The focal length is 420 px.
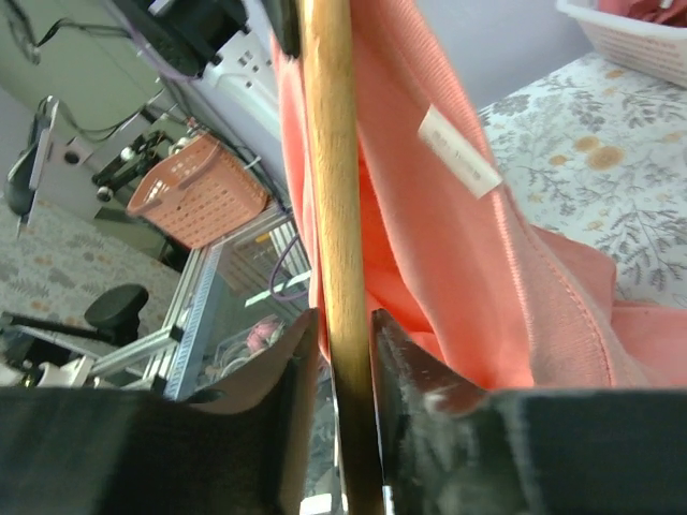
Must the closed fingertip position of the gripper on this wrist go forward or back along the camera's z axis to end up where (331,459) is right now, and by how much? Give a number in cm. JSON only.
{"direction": "forward", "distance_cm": 31.1}

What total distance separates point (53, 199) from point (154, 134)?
1.303m

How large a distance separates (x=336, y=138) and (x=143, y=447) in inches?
3.63

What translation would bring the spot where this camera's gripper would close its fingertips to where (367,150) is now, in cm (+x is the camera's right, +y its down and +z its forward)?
(0.7, -5.6, -0.8)

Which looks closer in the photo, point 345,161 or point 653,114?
point 345,161

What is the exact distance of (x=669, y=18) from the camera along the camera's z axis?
0.526 meters

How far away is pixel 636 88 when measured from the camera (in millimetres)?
551

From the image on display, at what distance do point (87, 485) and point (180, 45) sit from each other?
1.505ft

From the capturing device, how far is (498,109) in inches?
27.27

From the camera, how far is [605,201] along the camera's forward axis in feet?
1.540

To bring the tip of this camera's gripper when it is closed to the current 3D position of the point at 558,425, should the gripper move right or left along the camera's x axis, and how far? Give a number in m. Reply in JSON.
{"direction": "right", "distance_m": 0.017}

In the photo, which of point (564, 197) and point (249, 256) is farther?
point (249, 256)

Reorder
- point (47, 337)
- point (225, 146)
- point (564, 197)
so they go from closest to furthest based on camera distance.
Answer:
point (564, 197)
point (225, 146)
point (47, 337)

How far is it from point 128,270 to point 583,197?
7.678ft

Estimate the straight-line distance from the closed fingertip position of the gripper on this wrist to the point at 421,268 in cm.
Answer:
3.6

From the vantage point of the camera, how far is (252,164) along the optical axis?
841 millimetres

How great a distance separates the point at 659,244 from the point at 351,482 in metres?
0.425

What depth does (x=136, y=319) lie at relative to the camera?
1.650m

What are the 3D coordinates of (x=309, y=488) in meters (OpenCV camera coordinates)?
(-0.041, 0.244, 0.449)

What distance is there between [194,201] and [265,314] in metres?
0.331

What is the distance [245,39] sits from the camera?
1.394ft

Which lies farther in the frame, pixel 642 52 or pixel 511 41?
pixel 511 41

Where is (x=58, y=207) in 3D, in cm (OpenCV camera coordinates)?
(-150.8, -28.6, 216.9)

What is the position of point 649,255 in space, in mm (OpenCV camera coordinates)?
(294, -6, 404)

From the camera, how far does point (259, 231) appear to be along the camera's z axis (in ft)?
3.065

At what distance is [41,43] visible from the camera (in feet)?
2.322

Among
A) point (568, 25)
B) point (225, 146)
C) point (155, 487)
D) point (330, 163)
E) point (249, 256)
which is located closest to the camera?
point (155, 487)
